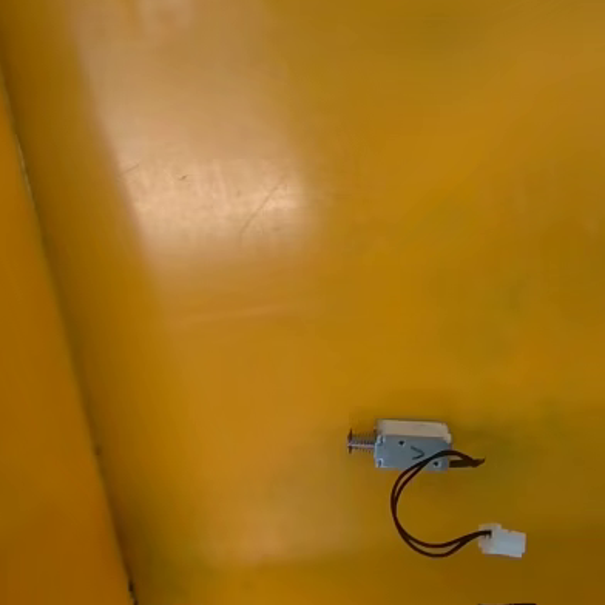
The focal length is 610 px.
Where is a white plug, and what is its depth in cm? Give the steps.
Location: (499, 539)
Endpoints: (481, 537), (525, 544)
Span in the image = sqrt((525 - 481)**2 + (544 - 537)**2) = 45 px
Real span ~ 1.4 cm
Distance from the camera = focal length * real span / span in the image = 610 * 1.4 / 45 = 19.0 cm
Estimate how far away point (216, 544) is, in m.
0.19
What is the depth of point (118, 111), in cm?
16.0
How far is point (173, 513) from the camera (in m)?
0.19
